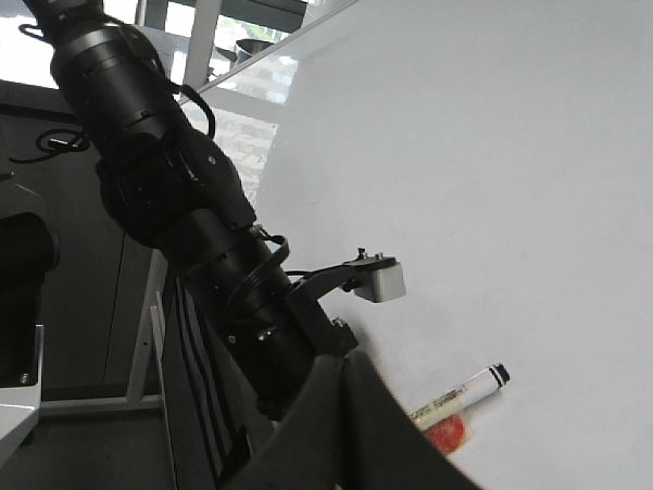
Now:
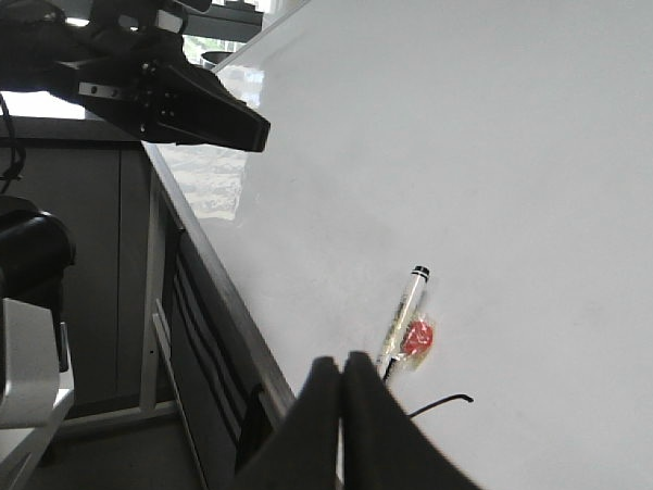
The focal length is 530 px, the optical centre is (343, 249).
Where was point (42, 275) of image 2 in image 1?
[20, 283]
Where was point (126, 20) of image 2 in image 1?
moved
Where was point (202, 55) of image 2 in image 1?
[237, 42]
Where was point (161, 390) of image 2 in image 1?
[150, 383]
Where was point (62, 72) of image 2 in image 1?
moved
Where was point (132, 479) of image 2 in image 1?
[107, 473]
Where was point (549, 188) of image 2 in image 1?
[619, 270]
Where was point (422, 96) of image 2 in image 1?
[474, 130]
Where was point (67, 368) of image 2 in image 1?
[36, 380]
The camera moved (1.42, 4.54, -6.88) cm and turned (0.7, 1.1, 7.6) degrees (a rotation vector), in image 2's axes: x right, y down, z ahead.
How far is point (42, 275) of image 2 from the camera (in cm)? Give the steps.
In image 1: (20, 283)
Lens distortion: small
With the camera's turn undone = (20, 283) rotated by (-0.7, -1.1, -7.6) degrees = (13, 334)
Parallax in y = 334 - 275 = 59 px
Pixels from centre = 334 - 249 = 85 px
Depth = (focal length * move down - pixels from centre * move ahead) / parallax = (530 * 4.54 - 85 * (-6.88)) / 59 = (2406.2 - (-584.8)) / 59 = 2991 / 59 = 50.7 cm
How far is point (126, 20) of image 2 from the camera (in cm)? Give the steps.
In image 1: it moved, so can't triangulate
Estimated depth ≈ 35.7 cm
